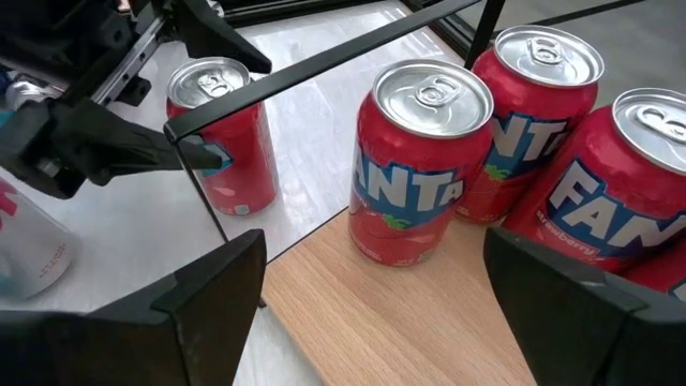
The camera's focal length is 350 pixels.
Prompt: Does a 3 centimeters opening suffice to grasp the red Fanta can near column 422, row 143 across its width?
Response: no

